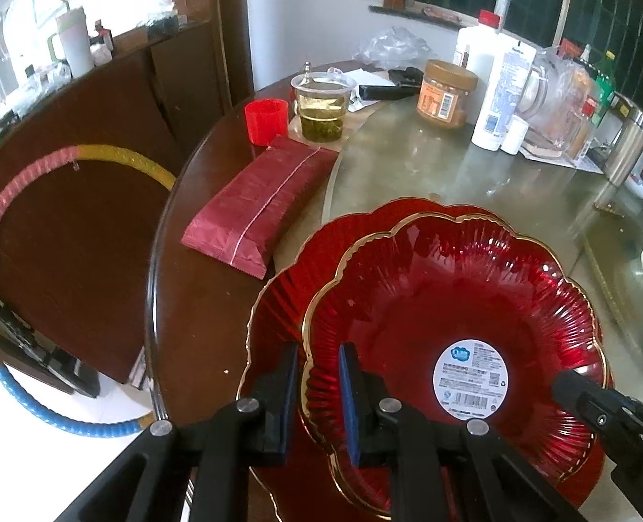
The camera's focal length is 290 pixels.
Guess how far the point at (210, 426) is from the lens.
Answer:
~2.6 inches
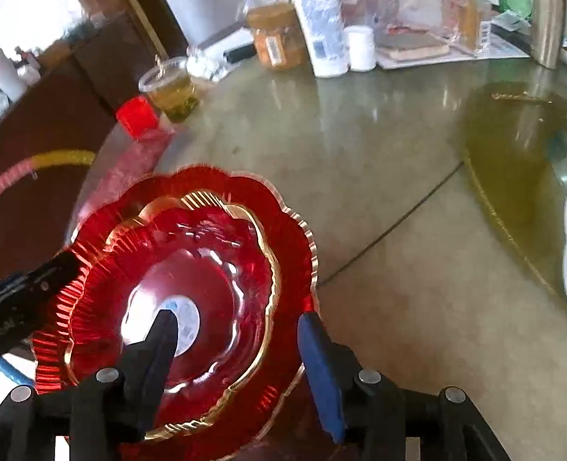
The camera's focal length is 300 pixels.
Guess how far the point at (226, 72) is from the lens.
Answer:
~17.3 inches
